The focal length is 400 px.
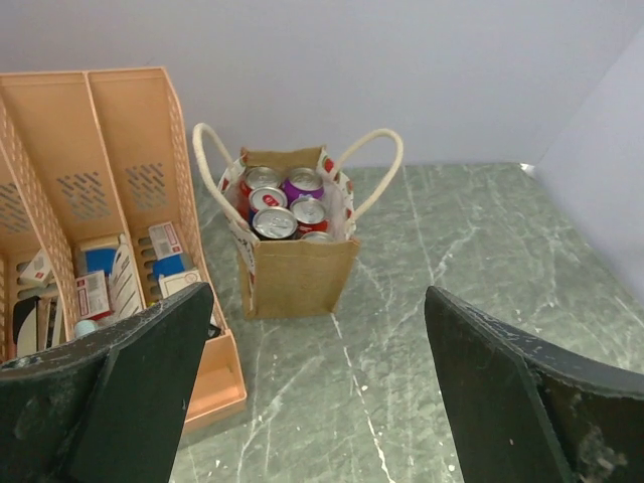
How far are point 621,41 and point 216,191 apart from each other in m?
0.83

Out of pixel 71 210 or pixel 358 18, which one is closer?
pixel 71 210

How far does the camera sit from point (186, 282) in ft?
1.77

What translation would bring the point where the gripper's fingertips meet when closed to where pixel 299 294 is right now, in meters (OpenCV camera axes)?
(-0.031, 0.050, 0.395)

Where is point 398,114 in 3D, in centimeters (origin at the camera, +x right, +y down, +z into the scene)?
(15.2, -25.3, 76.6)

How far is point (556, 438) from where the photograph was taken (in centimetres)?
6.6

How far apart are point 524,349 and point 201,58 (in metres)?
0.62

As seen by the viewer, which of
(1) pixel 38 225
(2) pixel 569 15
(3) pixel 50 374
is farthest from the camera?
(2) pixel 569 15

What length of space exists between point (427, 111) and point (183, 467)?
0.72m

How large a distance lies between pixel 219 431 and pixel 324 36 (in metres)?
0.58

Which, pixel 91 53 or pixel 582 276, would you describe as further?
pixel 582 276

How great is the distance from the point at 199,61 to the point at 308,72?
172mm

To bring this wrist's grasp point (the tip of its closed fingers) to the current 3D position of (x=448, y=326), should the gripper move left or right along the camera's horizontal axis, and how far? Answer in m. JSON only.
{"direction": "right", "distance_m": 0.038}

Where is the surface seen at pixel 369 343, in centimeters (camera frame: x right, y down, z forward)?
(7.2, 14.6, 58.0)

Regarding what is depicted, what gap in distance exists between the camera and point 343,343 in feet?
1.88

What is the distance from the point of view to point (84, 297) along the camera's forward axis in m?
0.51

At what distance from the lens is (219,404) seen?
1.590 ft

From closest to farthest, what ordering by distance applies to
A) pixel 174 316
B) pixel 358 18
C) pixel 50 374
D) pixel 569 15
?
pixel 50 374, pixel 174 316, pixel 358 18, pixel 569 15

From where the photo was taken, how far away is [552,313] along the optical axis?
0.69 metres

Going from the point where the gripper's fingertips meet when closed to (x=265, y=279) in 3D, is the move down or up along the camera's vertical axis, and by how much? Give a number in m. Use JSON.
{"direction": "down", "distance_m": 0.026}

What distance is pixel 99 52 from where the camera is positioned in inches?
21.19

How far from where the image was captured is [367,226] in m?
0.73

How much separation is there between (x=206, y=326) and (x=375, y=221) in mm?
622

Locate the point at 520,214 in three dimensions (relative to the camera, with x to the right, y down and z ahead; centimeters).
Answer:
(43.3, -6.4, 84.8)

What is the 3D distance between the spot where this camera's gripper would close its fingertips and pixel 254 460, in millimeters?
392

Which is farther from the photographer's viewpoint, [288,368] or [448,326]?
[288,368]

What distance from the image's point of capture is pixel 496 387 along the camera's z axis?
89 millimetres
